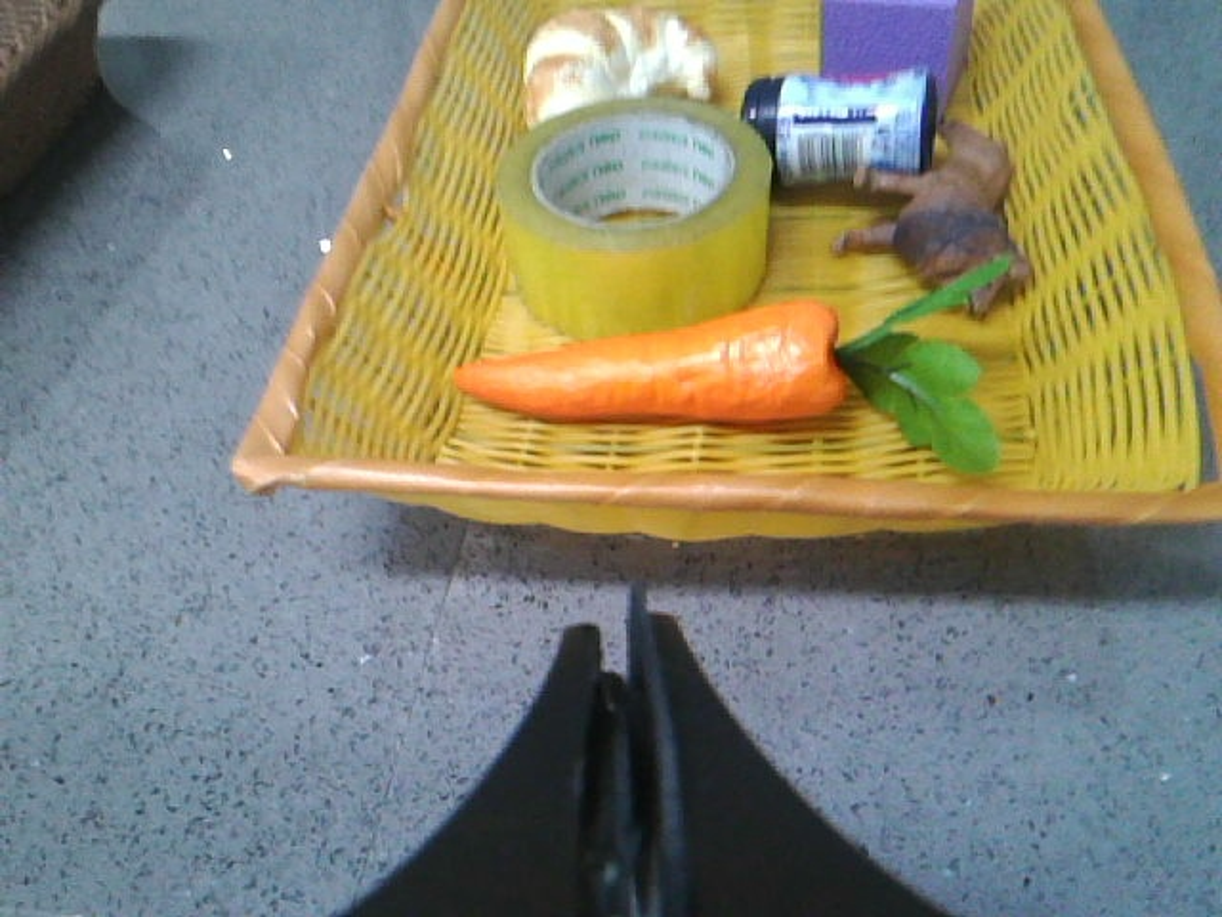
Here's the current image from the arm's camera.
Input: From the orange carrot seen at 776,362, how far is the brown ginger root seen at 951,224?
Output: Approximately 10.9 centimetres.
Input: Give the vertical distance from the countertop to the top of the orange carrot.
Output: Approximately 5.2 centimetres.
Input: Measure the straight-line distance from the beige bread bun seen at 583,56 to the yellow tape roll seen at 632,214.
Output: Approximately 7.9 centimetres.
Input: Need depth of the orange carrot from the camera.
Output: Approximately 31.6 centimetres.
